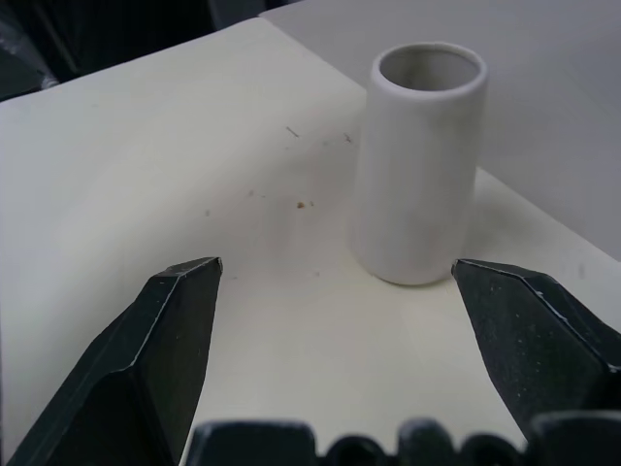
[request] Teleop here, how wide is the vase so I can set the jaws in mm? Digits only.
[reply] 70
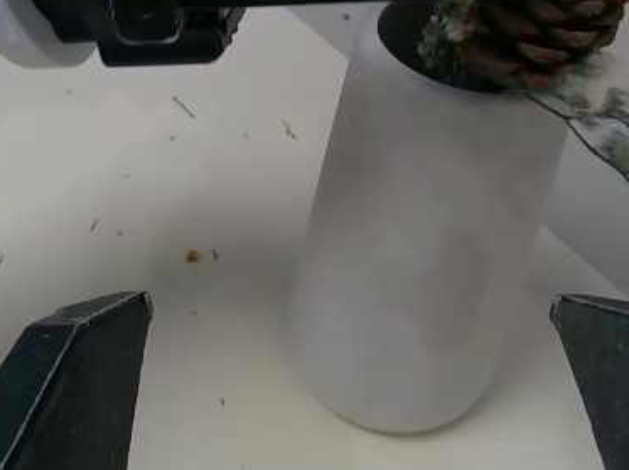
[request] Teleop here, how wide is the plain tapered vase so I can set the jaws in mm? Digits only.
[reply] 70
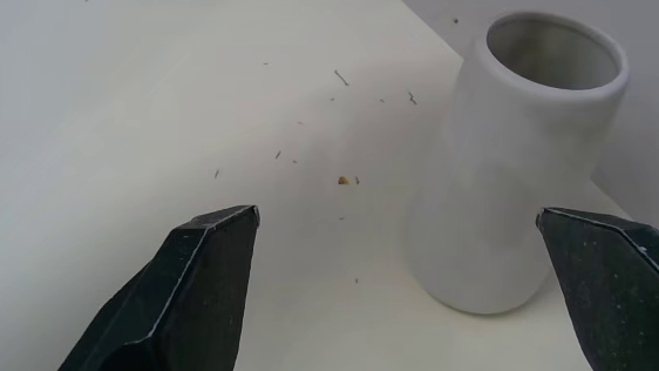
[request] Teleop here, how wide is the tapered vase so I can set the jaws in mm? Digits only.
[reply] 65
